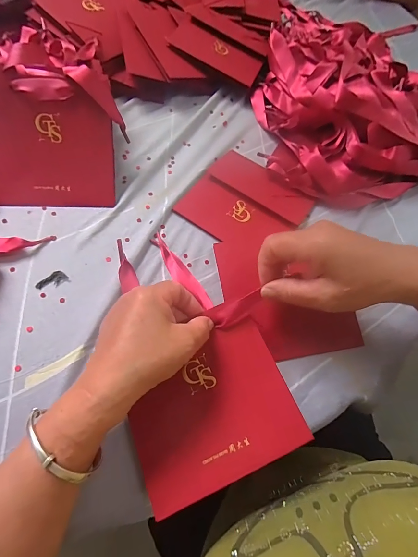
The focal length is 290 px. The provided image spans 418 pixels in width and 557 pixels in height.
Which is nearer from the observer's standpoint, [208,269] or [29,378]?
[29,378]

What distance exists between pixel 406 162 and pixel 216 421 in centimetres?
40.5

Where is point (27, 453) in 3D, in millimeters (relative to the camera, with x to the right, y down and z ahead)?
(-117, 112, 185)

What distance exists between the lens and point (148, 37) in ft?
1.429

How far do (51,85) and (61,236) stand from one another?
0.167 meters

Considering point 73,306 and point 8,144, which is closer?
point 73,306

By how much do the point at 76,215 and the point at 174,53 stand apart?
0.304 m

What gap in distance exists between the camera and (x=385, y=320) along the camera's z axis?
0.320m

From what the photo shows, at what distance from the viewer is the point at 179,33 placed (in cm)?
45.3

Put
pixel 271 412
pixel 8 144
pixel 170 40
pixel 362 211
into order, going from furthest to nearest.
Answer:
pixel 170 40 > pixel 362 211 > pixel 8 144 > pixel 271 412

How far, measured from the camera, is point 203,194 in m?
0.372

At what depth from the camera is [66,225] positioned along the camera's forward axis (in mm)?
340

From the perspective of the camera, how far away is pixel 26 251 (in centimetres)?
31.8

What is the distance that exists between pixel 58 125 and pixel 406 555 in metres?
0.492

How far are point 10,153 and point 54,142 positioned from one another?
0.054 m

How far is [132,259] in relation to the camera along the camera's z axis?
32.5 centimetres

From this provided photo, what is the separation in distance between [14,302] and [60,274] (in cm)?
5.2

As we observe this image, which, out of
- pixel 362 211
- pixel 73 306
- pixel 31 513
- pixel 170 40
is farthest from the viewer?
pixel 170 40

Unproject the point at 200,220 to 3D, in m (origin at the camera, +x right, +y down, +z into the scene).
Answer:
(-0.011, -0.072, 0.356)

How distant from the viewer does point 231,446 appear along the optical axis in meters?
0.242

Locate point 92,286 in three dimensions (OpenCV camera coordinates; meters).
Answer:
(-0.125, 0.009, 0.311)

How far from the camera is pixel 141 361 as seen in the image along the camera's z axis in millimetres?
200

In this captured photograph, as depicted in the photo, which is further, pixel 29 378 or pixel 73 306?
pixel 73 306
